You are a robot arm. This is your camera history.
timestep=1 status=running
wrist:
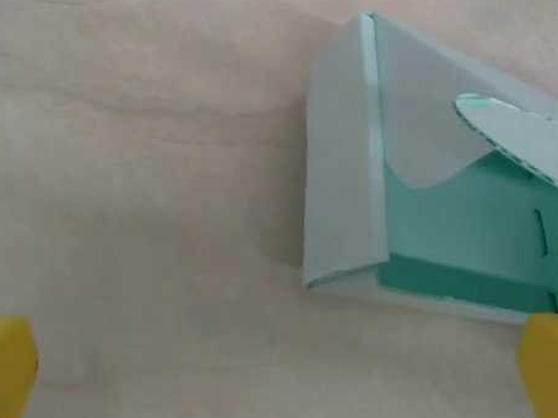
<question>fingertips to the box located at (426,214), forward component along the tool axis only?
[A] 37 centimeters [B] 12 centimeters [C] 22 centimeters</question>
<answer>B</answer>
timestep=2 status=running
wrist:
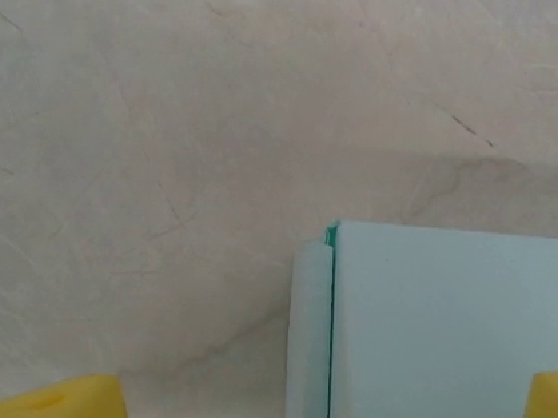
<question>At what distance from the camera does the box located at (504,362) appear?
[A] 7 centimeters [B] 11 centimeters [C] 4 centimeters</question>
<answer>B</answer>
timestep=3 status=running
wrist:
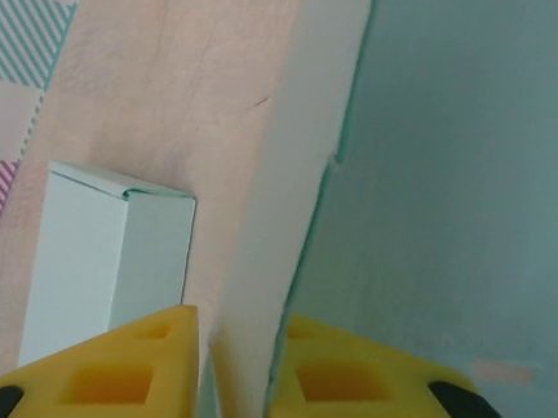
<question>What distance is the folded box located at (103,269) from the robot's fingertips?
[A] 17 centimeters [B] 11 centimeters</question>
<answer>A</answer>
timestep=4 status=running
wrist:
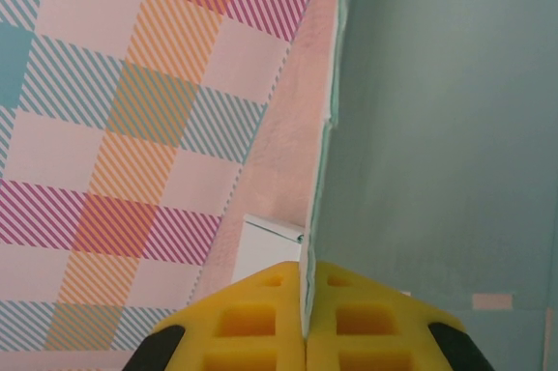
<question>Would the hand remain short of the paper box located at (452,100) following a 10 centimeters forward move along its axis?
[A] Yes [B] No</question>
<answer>B</answer>
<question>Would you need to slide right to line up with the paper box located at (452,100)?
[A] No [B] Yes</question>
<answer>B</answer>
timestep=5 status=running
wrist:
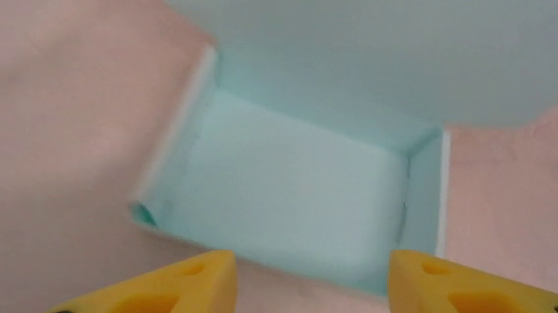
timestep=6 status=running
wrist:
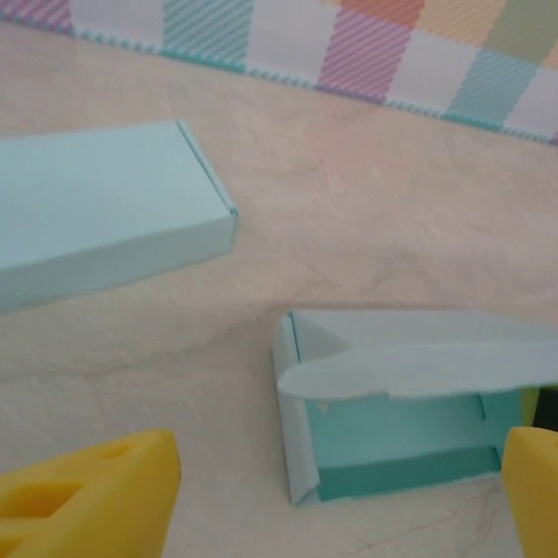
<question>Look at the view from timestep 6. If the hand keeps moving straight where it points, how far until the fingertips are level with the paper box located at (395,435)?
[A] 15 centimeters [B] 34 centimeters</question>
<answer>A</answer>
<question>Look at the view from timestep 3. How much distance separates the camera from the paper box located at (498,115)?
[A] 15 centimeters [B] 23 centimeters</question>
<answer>A</answer>
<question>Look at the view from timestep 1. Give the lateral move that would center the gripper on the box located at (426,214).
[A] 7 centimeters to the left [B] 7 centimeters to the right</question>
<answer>B</answer>
